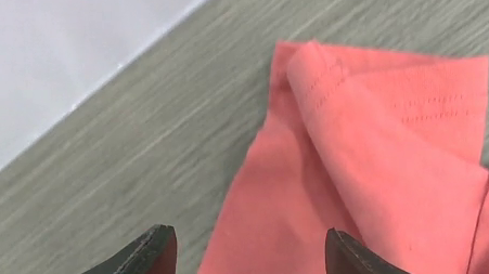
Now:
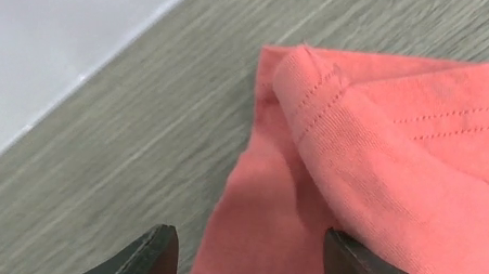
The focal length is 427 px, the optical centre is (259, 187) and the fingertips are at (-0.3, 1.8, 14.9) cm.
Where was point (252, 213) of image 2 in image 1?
[266, 180]
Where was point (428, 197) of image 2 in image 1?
[410, 167]
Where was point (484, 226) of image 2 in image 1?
[454, 192]
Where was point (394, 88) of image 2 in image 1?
[386, 78]
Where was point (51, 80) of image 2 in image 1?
[94, 67]
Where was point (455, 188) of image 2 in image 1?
[433, 161]
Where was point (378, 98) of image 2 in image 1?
[373, 86]
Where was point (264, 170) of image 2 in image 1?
[277, 144]
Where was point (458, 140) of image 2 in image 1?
[437, 122]
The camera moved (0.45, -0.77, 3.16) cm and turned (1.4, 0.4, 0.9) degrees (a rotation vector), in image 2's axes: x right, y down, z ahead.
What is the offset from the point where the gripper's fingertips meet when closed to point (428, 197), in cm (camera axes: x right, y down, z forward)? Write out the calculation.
Same point in image 1: (410, 167)
Lens distortion: small
Corrected for the turn = (410, 167) rotated by (-1.4, -0.4, -0.9) degrees = (406, 175)
Parallax in x = 406 - 428 = -22 px
Pixels from centre = 406 - 259 = 147 px
Depth = (focal length * move right - pixels from centre * move ahead) / parallax = (427 * 0.45 - 147 * 3.16) / (-22) = (192.15 - 464.52) / (-22) = -272.37 / (-22) = 12.4 cm
Right of the camera = (x - centre x) * depth / focal length = (428 - 259) * 12.4 / 427 = 4.9 cm
Down from the camera = (y - centre y) * depth / focal length = (197 - 187) * 12.4 / 427 = 0.3 cm
Offset = (right, down, depth) - fingertips = (4.9, 0.3, 12.4) - (-0.3, 1.8, 14.9) = (5.2, -1.5, -2.5) cm
Between the fingers? no
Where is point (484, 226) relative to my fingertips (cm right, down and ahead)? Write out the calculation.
Same point in image 1: (454, 192)
Lens distortion: small
Corrected for the turn = (454, 192) rotated by (-1.4, -0.4, -0.9) degrees = (451, 199)
Parallax in x = 451 - 484 = -33 px
Pixels from centre = 451 - 259 = 192 px
Depth = (focal length * move right - pixels from centre * move ahead) / parallax = (427 * 0.45 - 192 * 3.16) / (-33) = (192.15 - 606.72) / (-33) = -414.57 / (-33) = 12.6 cm
Right of the camera = (x - centre x) * depth / focal length = (484 - 259) * 12.6 / 427 = 6.6 cm
Down from the camera = (y - centre y) * depth / focal length = (226 - 187) * 12.6 / 427 = 1.2 cm
Offset = (right, down, depth) - fingertips = (6.6, 1.2, 12.6) - (-0.3, 1.8, 14.9) = (6.9, -0.6, -2.3) cm
Between the fingers? no
